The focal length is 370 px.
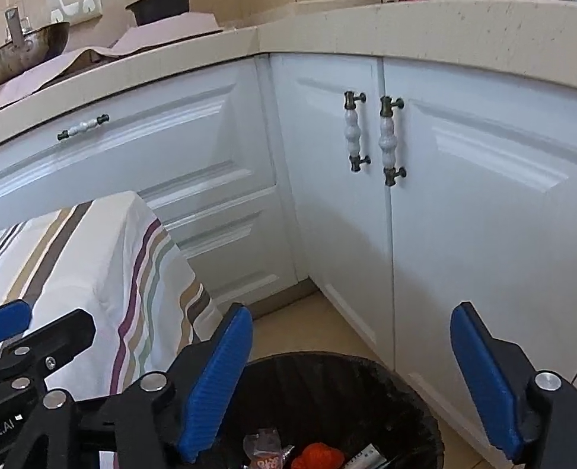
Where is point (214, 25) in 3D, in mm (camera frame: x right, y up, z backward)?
(-197, 495, -772)

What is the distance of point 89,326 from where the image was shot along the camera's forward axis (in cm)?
14.9

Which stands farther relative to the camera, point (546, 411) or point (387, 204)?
point (387, 204)

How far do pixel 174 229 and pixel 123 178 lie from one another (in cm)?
17.5

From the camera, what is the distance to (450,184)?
37.9cm

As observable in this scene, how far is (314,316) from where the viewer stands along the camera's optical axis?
1031 mm

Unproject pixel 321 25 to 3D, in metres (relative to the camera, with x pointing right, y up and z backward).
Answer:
(0.037, 0.292, -0.454)

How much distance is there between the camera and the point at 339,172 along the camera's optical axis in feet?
2.060

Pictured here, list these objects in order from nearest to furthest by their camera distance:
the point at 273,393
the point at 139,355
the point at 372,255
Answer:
the point at 139,355, the point at 273,393, the point at 372,255

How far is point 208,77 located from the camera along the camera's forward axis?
706 millimetres

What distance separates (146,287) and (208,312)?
0.233 meters

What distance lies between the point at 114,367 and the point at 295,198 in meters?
0.671

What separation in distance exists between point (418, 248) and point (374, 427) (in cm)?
25.1

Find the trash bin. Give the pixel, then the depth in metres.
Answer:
(411, 404), 0.326 metres

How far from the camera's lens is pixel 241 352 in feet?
0.362

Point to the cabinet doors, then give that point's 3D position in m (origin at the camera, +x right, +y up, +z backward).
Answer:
[499,250], at (0.222, -0.019, -0.342)

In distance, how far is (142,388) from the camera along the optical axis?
0.253 ft

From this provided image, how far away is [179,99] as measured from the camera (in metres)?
0.704

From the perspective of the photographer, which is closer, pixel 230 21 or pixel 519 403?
pixel 519 403
